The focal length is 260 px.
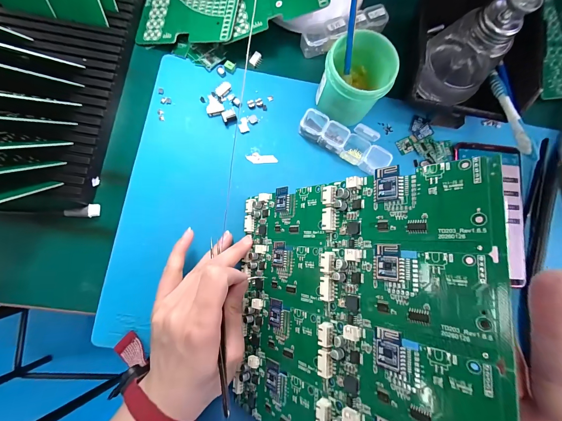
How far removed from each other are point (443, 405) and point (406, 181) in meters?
0.114

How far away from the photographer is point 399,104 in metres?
0.298

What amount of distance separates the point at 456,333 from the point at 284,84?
27.2 centimetres

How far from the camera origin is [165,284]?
222 millimetres

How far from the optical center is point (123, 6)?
0.277 metres

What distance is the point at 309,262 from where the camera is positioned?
20.0cm

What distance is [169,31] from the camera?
279 millimetres

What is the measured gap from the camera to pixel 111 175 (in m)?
0.266

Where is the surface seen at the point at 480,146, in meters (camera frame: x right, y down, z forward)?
(0.219, -0.071, 0.288)

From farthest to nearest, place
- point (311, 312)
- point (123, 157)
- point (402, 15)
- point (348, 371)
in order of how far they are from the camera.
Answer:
point (402, 15), point (123, 157), point (311, 312), point (348, 371)

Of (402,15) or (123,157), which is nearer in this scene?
(123,157)

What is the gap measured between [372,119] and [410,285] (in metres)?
0.208

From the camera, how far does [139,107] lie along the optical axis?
0.277 metres

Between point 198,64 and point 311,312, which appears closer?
point 311,312

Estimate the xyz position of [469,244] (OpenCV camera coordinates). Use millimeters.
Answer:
(91, 16, 126)

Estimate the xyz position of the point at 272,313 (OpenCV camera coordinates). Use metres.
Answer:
(-0.007, 0.086, 0.220)

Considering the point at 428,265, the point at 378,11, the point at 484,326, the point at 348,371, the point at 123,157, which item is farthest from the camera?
the point at 378,11

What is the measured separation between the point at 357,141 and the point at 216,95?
0.159 meters

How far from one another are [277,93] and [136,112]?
0.494 feet

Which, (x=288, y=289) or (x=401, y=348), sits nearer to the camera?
(x=401, y=348)

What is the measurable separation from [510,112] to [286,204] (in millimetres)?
238

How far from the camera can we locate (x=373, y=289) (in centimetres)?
15.9

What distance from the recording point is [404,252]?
0.485 ft
